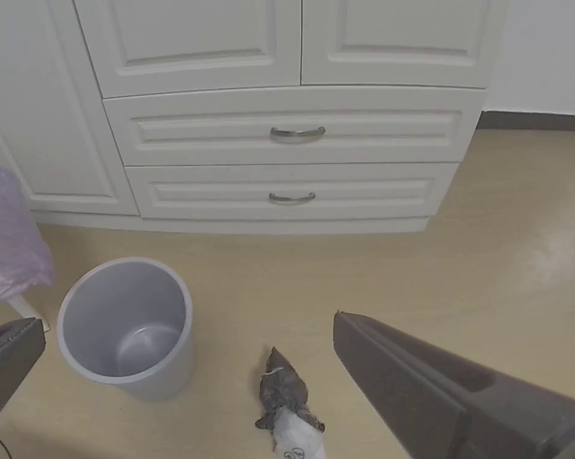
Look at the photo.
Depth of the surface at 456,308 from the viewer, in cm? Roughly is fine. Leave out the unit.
79
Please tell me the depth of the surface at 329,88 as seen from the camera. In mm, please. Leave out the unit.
563
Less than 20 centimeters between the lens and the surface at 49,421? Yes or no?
no
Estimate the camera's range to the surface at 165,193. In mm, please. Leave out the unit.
736
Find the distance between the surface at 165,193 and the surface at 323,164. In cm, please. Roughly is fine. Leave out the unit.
38
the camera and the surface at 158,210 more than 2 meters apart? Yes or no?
no
